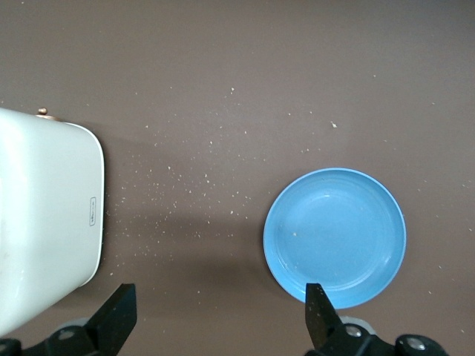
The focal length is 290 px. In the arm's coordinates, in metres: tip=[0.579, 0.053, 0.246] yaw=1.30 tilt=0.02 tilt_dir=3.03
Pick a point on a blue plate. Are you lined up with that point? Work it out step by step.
Blue plate: at (335, 228)
Where the gripper would land: (233, 212)
Error right in the picture ~ 0.147 m
Error up in the picture ~ -0.025 m
Picture right, in the arm's axes = (cos(yaw), sin(yaw)) = (cos(1.30), sin(1.30)) = (0.267, 0.964)
Picture up, in the arm's axes = (-sin(yaw), cos(yaw)) = (-0.964, 0.267)
Move = error right * picture right + error up * picture up = 0.147 * (0.267, 0.964) + (-0.025) * (-0.964, 0.267) = (0.063, 0.135) m
Target = tip + move = (0.579, 0.053) + (0.063, 0.135) = (0.642, 0.188) m
Length of the move = sqrt(0.063**2 + 0.135**2) = 0.149 m
Lined up (within 0.02 m)? 0.149 >= 0.02, so no
